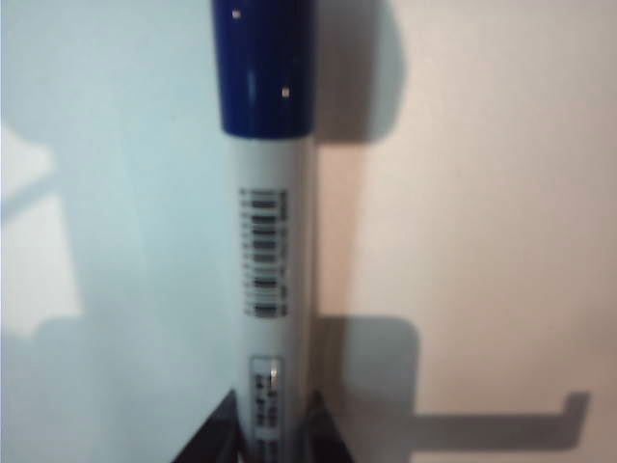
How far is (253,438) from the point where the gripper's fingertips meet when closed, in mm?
10

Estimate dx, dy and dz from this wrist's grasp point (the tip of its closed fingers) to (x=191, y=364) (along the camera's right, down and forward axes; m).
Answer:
(-0.022, -0.005, 0.014)

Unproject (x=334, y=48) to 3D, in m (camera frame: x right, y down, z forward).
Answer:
(0.003, -0.035, 0.083)

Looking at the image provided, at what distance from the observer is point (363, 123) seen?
0.289 feet

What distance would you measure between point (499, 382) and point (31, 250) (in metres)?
0.115

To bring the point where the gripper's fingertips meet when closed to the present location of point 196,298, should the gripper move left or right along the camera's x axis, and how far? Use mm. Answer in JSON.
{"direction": "left", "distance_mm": 19}

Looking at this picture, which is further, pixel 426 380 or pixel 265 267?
pixel 426 380

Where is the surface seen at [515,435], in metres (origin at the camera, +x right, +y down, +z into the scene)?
(0.052, 0.053, 0.115)

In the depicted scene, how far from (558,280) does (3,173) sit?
123mm

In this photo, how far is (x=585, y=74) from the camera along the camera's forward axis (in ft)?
0.277

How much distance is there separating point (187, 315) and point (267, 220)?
45 millimetres

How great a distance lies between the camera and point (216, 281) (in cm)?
10.1

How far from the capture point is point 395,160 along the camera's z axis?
0.297ft

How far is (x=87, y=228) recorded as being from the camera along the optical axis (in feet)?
0.316

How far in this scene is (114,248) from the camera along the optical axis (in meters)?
0.098

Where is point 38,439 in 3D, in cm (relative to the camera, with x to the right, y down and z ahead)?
(-7.5, 5.5, 11.7)

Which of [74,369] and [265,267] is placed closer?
[265,267]

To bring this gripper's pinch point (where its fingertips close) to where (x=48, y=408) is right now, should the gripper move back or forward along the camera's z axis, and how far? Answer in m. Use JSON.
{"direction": "forward", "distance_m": 0.019}

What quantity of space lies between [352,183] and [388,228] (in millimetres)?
13

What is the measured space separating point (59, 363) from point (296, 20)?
9.8cm

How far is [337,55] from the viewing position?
0.084m

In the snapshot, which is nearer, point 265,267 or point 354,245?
point 265,267

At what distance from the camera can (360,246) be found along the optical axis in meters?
0.097

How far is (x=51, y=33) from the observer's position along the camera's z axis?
8.3cm
